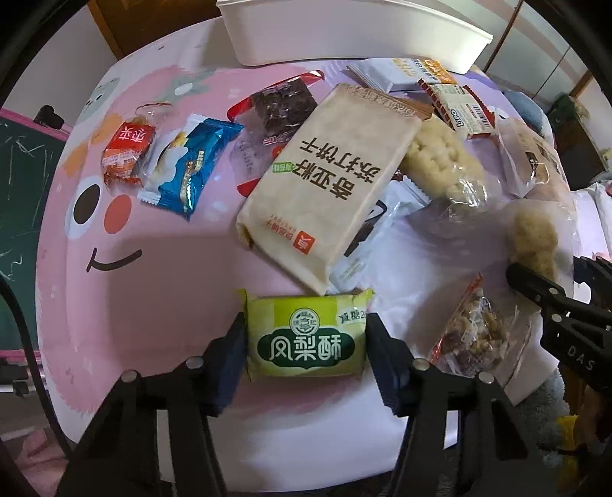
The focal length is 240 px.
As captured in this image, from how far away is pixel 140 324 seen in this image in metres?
0.125

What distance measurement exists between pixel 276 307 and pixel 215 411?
0.056 metres

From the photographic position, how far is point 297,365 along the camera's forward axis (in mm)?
102

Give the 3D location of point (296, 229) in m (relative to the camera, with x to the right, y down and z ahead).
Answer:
(-0.004, -0.014, 0.115)

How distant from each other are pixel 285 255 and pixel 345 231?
0.107 ft

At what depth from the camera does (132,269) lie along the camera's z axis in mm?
133

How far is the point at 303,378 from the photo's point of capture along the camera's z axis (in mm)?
118

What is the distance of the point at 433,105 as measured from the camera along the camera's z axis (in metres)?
0.160

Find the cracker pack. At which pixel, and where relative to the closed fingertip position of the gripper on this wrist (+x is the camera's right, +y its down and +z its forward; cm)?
(329,180), offset (1.3, -7.5, -1.7)

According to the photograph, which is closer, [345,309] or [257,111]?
[345,309]

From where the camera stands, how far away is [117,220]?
142 mm

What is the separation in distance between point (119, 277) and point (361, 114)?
194mm

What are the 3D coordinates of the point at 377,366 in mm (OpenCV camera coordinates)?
(31, 45, 89)

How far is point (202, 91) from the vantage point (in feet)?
0.567

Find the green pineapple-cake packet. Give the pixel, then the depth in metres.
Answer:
(306,337), 0.104 metres

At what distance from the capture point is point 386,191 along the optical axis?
118 millimetres

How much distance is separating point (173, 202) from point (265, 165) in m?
0.064

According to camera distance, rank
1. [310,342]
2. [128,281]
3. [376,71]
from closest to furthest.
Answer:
1. [310,342]
2. [128,281]
3. [376,71]

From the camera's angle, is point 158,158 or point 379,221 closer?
point 379,221
